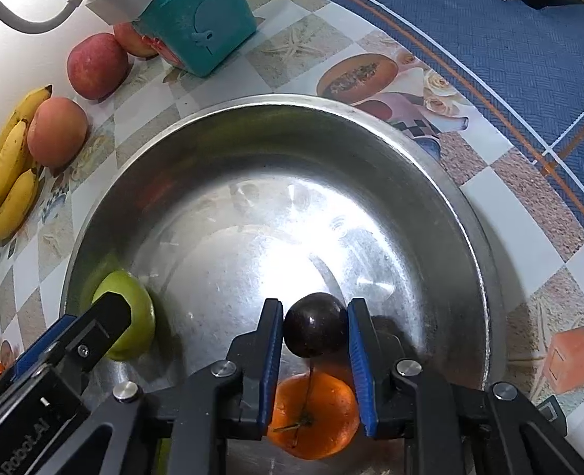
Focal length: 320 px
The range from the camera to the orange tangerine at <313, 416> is 10cm.
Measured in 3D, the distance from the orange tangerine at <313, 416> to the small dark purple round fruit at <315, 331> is 3cm.
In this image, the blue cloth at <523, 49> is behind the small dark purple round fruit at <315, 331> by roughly 3cm.
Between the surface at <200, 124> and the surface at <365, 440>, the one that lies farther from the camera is the surface at <200, 124>.
